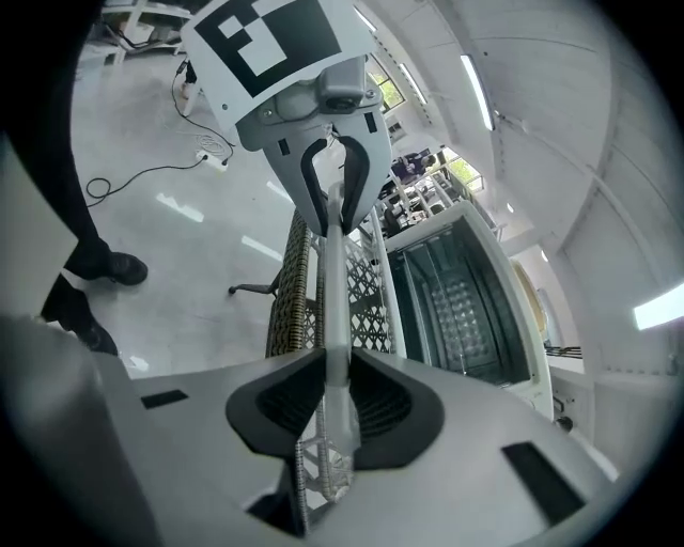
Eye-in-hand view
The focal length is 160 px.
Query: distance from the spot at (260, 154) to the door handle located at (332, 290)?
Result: 1.75 meters.
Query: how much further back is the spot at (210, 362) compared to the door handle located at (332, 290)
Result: 0.37 meters.
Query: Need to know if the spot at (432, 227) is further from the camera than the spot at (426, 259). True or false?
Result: False.
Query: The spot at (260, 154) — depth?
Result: 1.24 meters.
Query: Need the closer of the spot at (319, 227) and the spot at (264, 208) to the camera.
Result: The spot at (319, 227).
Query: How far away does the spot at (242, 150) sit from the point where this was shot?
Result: 1.07 meters.
